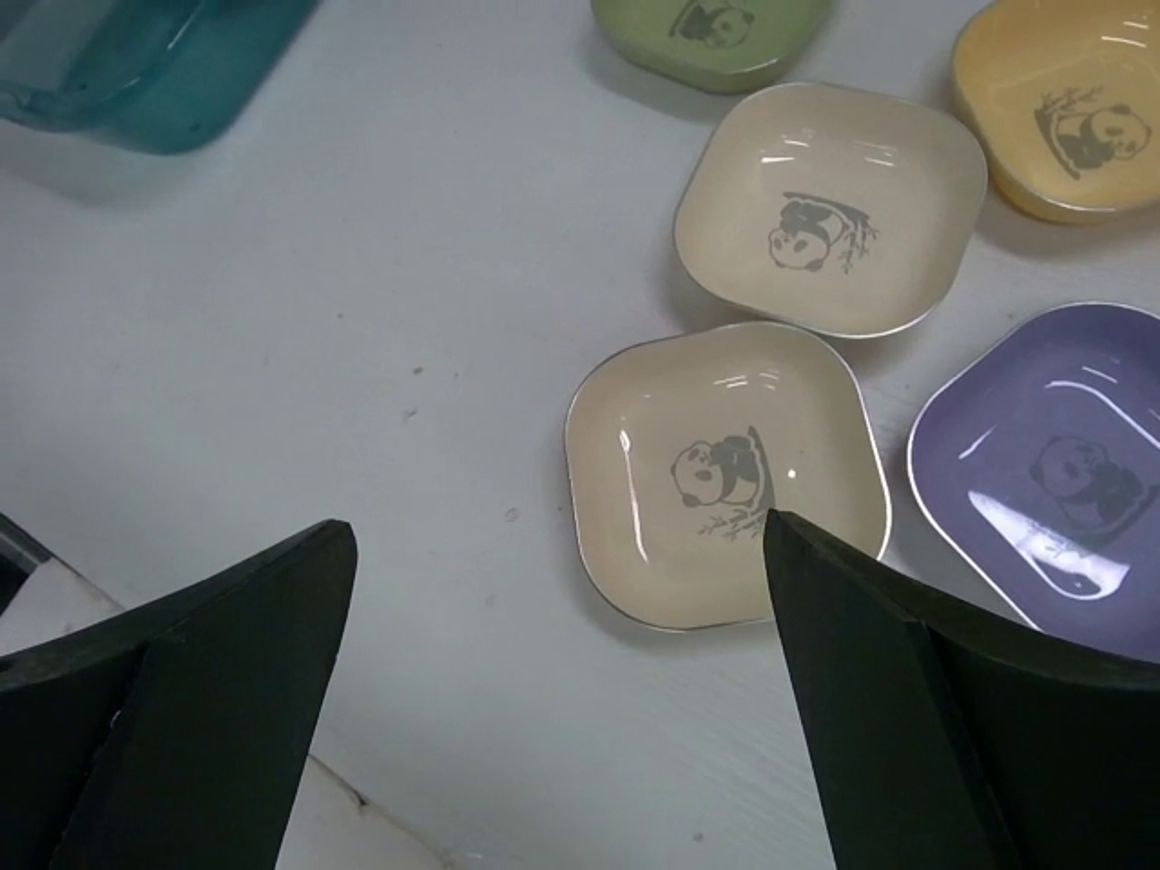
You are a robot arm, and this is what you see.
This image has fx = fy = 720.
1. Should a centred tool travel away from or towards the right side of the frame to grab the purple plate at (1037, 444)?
towards
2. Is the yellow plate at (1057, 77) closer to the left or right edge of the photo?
right
